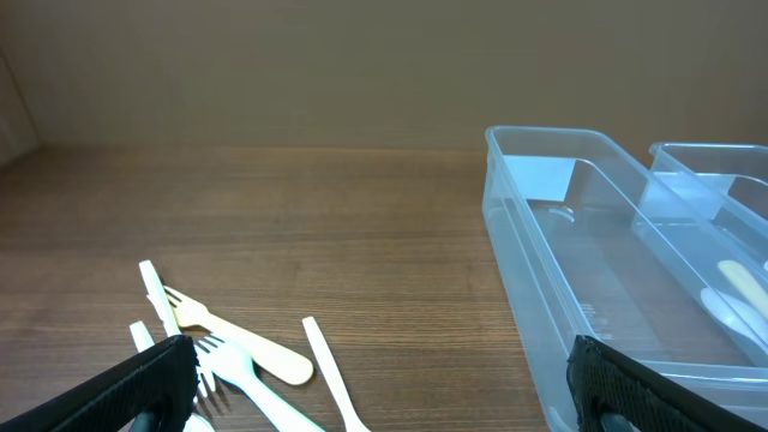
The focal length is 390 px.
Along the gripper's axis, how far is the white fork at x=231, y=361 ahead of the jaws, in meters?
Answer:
0.125 m
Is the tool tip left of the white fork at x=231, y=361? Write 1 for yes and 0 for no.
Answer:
0
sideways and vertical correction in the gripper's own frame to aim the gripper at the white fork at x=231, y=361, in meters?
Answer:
0.105 m left and 0.135 m down
